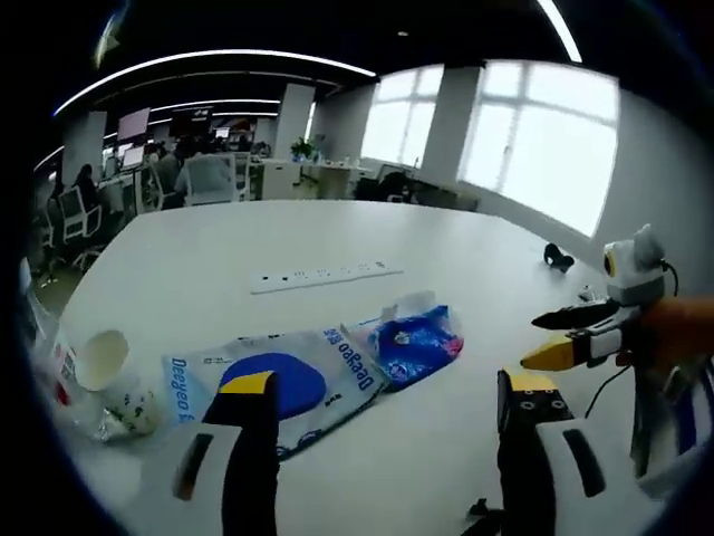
<question>Tell me the distance between the camera and pixel [199, 149]. Roughly is fine.</question>
<answer>~1654 mm</answer>
<question>I'd like the distance from the camera to pixel [546, 249]. Roughly is fine.</question>
<answer>~879 mm</answer>
<question>Estimate depth: pixel [380, 415]. Roughly is fine.</question>
<answer>~201 mm</answer>
<question>Does pixel [577, 338] lie beyond 98 mm of the camera? True or false?</question>
<answer>true</answer>
<question>Estimate the distance between the camera and pixel [500, 151]. Roughly is fine.</question>
<answer>~2149 mm</answer>
<question>depth from camera for pixel [570, 357]
Roughly is fine.</question>
<answer>~147 mm</answer>
<question>camera to pixel [317, 193] distance pls
Roughly is fine.</question>
<answer>~3667 mm</answer>
